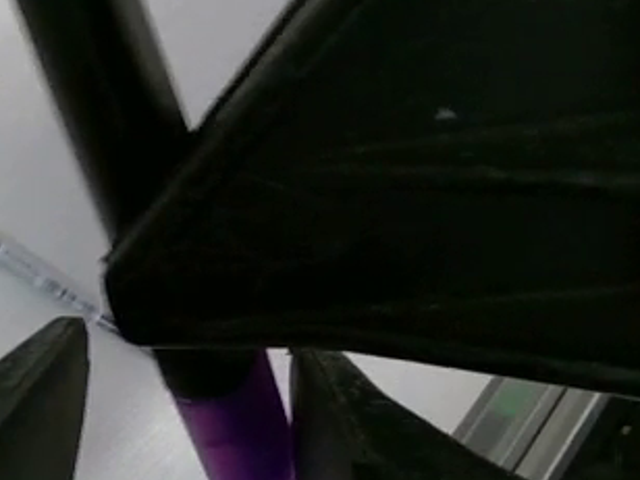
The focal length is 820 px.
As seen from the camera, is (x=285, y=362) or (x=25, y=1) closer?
(x=25, y=1)

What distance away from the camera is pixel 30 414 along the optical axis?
0.11m

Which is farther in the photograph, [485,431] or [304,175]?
[485,431]

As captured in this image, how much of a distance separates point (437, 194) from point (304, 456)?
0.178 ft

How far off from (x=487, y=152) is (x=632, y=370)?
28 mm

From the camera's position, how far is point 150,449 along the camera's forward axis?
33.0cm

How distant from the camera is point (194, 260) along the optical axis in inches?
4.03

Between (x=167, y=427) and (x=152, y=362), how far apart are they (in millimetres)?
28

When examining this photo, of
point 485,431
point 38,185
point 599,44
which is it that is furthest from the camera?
point 485,431

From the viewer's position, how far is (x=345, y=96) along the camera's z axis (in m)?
0.09

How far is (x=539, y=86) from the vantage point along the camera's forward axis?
82 millimetres

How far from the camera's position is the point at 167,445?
33.4 centimetres

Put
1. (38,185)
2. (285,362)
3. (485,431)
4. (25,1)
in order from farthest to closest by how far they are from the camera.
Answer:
(485,431)
(38,185)
(285,362)
(25,1)

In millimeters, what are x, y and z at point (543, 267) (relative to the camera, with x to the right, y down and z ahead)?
(24, 3, 93)

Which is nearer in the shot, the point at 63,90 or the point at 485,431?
the point at 63,90

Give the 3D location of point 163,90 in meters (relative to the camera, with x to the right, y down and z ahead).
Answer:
(-0.021, -0.020, 0.110)

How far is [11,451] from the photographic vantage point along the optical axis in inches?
3.89

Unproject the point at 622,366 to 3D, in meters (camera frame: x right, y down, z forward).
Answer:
(0.032, 0.014, 0.091)

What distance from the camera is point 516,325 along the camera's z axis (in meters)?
0.10

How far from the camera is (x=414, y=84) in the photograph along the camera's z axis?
0.09 meters

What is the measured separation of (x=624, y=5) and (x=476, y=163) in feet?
0.07

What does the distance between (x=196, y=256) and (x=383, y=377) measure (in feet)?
1.03

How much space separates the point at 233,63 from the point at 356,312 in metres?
0.28
